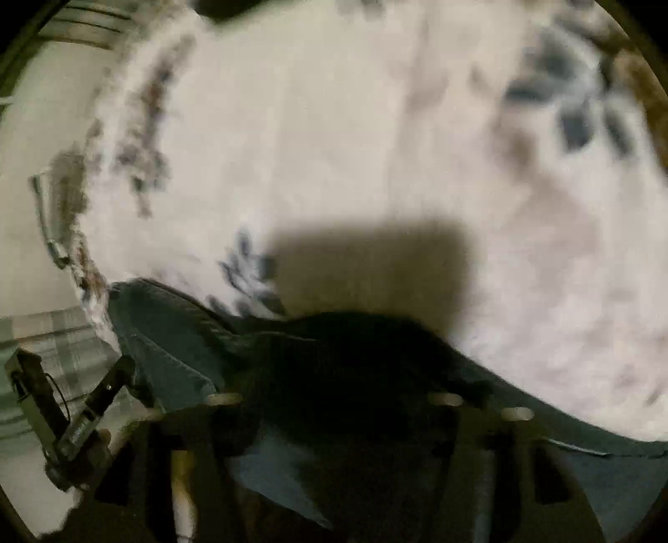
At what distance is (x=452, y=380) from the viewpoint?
0.108 meters

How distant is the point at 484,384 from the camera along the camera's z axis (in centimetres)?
10.1

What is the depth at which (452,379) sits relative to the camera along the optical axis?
108mm
